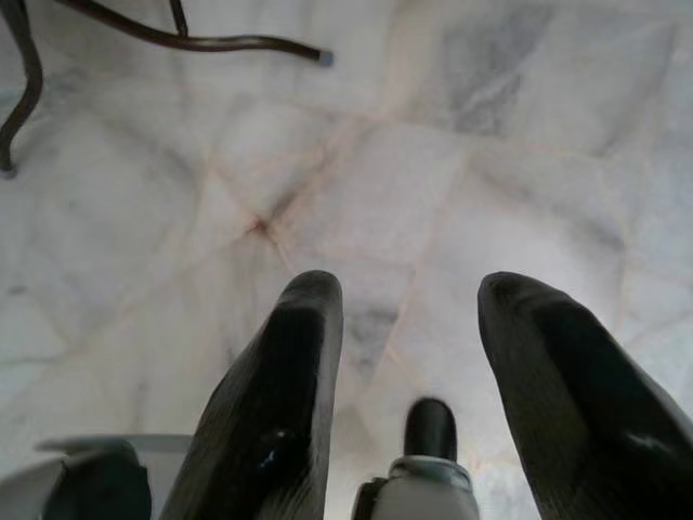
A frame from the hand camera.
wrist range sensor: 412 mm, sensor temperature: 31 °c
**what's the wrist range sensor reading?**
412 mm

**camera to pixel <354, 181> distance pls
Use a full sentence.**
In camera coordinates, pixel <354, 181> has a depth of 70.4 cm.

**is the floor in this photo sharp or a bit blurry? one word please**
blurry

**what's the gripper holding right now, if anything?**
nothing, it's empty

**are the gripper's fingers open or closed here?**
the gripper is open, with a clear gap between its two dark fingers.

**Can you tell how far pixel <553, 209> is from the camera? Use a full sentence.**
The distance from the camera to pixel <553, 209> comes out to 64.6 cm.

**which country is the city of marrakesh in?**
marrakesh is in morocco.

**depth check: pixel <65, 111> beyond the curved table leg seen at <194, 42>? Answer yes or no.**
yes

